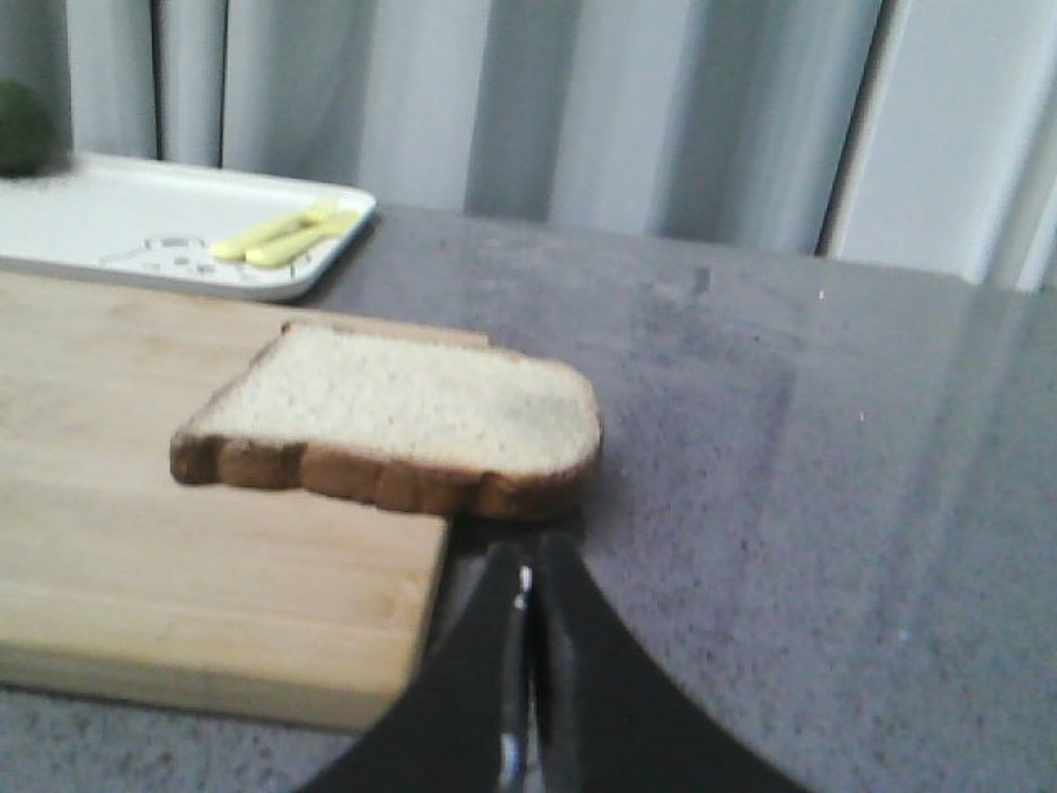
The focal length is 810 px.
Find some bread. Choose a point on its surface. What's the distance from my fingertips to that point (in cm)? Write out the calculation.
Where the fingertips would meet: pixel (544, 600), depth ≈ 11.7 cm
Bread: pixel (402, 425), depth ≈ 28.9 cm
Forward = object depth - fingertip depth = 28.9 - 11.7 = 17.2 cm
Right of the fingertips ≈ -4.6 cm
Down from the fingertips ≈ -1.5 cm
Straight-line distance = √(forward² + right² + down²) = √(17.2² + (-4.6)² + (-1.5)²) = 17.9 cm
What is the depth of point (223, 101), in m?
0.717
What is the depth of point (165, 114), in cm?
72.7
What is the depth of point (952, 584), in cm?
29.3
